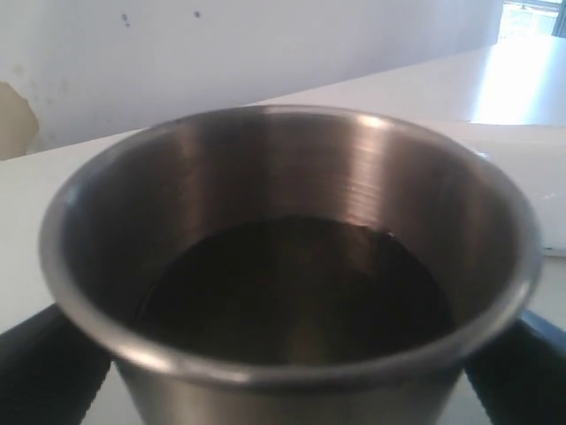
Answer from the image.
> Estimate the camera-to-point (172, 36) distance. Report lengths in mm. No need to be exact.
433
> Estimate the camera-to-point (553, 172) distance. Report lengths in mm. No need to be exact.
342
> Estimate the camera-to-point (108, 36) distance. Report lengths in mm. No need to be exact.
401
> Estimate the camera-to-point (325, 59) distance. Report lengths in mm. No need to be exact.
549
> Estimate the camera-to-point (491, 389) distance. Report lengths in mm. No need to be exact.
105
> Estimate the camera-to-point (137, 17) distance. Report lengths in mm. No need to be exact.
407
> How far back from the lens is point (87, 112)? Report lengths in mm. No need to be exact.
420
